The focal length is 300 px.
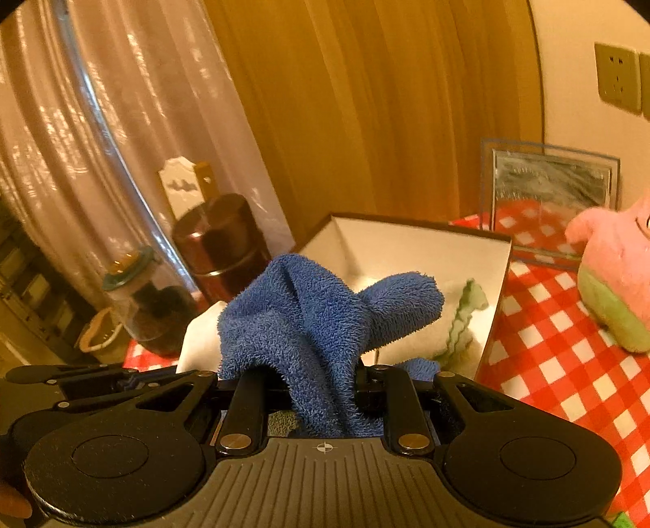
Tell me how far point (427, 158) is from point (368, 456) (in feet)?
1.55

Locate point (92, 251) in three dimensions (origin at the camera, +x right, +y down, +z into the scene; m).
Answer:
(-1.340, -0.171, 1.375)

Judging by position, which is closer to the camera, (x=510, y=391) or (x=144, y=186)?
(x=510, y=391)

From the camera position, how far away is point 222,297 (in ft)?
1.24

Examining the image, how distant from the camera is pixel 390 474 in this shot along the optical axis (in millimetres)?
48

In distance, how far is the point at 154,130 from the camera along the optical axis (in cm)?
106.7

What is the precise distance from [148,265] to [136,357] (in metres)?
0.20

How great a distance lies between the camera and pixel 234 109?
3.431 ft

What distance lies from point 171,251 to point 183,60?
948 mm

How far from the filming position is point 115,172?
1.11 meters

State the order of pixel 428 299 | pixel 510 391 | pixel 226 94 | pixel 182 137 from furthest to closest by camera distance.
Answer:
pixel 182 137, pixel 226 94, pixel 510 391, pixel 428 299

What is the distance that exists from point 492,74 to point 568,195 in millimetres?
223

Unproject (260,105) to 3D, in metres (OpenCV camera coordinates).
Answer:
(-0.089, -0.245, 0.369)

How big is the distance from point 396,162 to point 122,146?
1286 mm

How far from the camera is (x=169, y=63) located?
887mm

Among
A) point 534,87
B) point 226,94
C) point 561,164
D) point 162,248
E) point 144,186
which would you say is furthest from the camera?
point 162,248

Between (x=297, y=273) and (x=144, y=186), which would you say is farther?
(x=144, y=186)

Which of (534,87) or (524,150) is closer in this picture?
(524,150)

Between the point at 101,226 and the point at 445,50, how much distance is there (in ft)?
5.52

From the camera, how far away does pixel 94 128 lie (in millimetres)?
967

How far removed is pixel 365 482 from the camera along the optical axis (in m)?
0.05

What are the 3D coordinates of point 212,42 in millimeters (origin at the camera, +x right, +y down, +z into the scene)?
(-431, -921, 846)

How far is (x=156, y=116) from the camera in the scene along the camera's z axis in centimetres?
101.5
